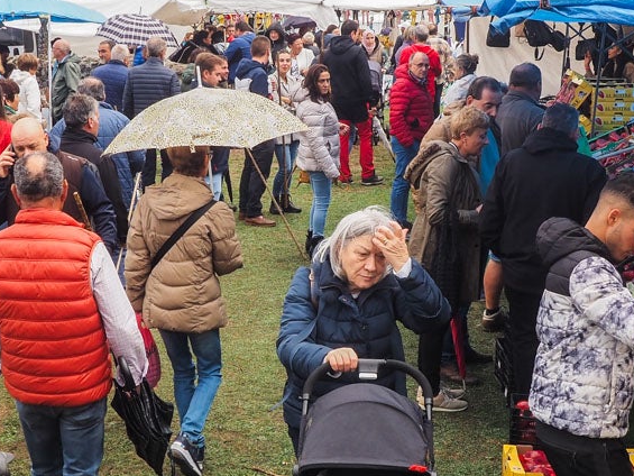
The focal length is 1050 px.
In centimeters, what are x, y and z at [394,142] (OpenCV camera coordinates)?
(79, -100, 1127)

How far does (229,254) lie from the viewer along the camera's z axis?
549cm

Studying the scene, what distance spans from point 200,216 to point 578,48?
38.8 feet

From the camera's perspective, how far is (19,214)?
13.8 ft

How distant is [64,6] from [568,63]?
9.92 metres

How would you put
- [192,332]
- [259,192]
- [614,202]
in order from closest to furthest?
1. [614,202]
2. [192,332]
3. [259,192]

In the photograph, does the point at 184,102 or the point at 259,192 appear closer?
the point at 184,102

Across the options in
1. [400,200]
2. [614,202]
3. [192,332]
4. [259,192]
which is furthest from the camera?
[259,192]

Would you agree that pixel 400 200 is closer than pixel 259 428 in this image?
No

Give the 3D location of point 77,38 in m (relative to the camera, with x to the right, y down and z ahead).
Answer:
(-7.67, -6.40, 33.33)

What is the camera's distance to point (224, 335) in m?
8.25

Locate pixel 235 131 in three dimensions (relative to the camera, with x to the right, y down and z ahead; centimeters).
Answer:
(-47, -61, 603)

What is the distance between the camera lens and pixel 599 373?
158 inches

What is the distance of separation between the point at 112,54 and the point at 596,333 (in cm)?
1035

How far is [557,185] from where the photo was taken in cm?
604

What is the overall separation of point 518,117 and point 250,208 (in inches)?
202

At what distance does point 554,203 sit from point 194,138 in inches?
80.1

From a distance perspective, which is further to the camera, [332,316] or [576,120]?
[576,120]

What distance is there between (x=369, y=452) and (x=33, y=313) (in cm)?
153

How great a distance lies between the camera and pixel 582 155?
621 cm

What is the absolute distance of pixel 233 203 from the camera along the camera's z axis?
13.2 metres

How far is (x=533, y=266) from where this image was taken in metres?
5.99

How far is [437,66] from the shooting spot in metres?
11.6
